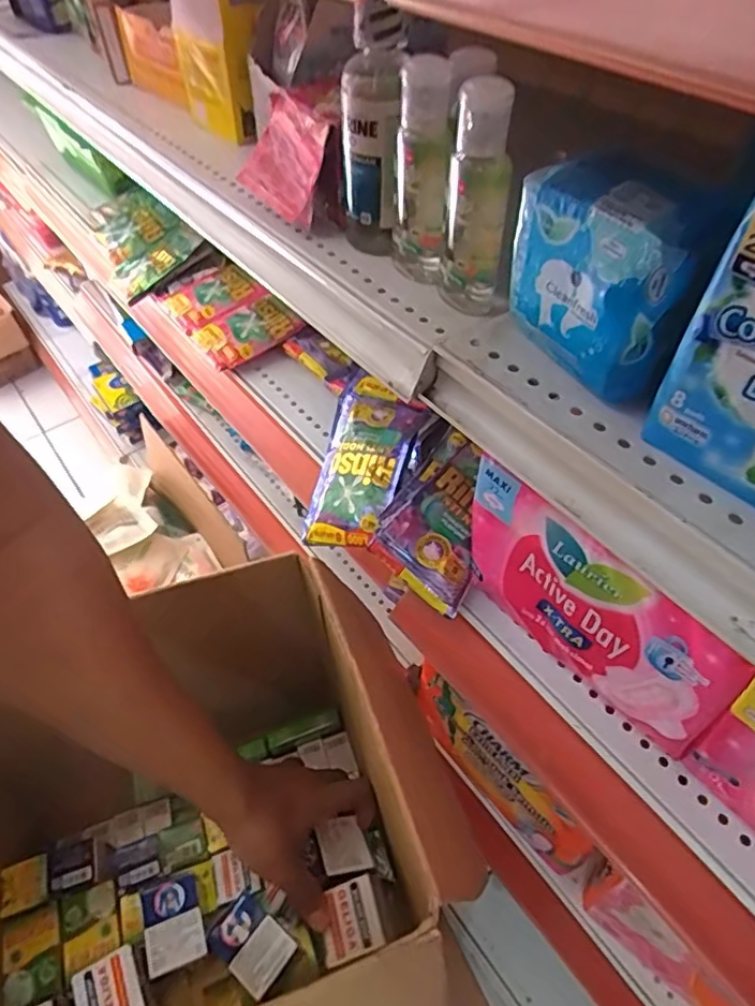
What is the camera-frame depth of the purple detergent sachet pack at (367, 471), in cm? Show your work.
Edge pixels: (382, 383), (308, 546)
Actual span parallel to the image plane ≈ 13.8 cm
Apparent span = sqrt((382 - 308)^2 + (546 - 383)^2) = 179 px
Focal length ≈ 610 px
Distance from the camera = focal length * actual span / apparent span = 610 * 13.8 / 179 = 47.0 cm
